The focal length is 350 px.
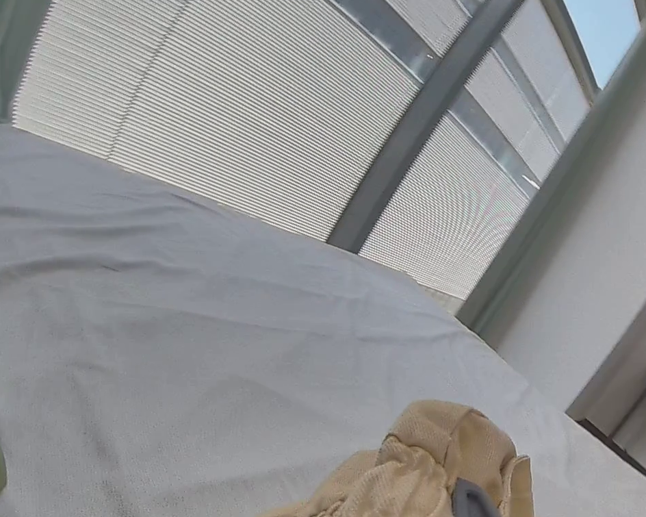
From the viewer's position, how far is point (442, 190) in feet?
5.35

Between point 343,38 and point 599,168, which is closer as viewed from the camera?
point 343,38

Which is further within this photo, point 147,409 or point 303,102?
point 303,102

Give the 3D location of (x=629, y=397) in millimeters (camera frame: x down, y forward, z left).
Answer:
(933, 1675, -2026)

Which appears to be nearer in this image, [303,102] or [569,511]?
[569,511]

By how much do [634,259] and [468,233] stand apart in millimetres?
971

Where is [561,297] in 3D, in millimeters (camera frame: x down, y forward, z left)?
(205, 1724, -1360)

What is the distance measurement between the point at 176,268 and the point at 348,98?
40.01 inches

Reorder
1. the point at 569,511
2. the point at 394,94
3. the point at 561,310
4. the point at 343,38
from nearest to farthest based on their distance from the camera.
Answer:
1. the point at 569,511
2. the point at 343,38
3. the point at 394,94
4. the point at 561,310

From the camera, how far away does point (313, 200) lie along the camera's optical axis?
150.5 centimetres

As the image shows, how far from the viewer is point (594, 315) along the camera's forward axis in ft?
5.08

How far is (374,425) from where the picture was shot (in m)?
0.48

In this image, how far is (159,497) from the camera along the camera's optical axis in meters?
0.26

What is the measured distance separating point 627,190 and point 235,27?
2112 millimetres

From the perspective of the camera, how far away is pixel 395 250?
1681 millimetres

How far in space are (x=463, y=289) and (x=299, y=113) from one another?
1.37m

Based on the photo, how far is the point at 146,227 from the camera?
2.417ft

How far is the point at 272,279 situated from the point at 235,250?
0.13 meters

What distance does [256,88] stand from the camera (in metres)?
1.20

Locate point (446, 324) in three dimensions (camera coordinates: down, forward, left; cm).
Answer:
(23.9, 122.8, -44.5)

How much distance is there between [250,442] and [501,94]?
178.7 centimetres

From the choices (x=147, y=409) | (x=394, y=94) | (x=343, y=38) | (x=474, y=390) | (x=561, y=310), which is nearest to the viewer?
(x=147, y=409)

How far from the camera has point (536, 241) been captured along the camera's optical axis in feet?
6.21
